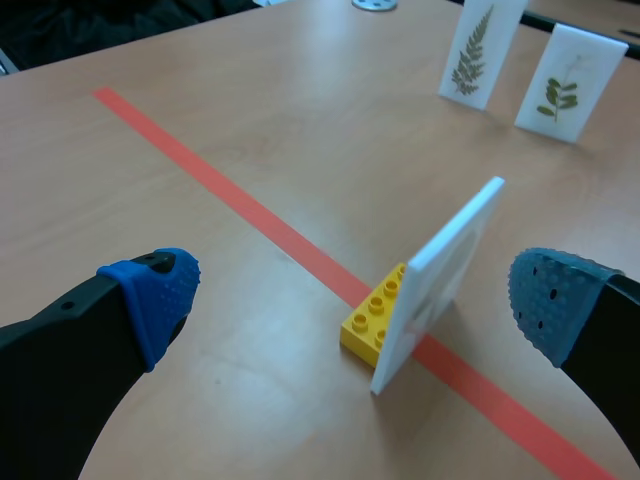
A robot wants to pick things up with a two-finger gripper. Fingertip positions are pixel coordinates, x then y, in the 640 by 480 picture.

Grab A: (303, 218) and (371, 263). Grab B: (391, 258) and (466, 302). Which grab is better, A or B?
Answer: B

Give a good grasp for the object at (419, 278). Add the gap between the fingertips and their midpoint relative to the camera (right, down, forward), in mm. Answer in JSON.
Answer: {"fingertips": [[418, 245], [473, 278]], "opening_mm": 30, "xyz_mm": [59, 6, 190]}

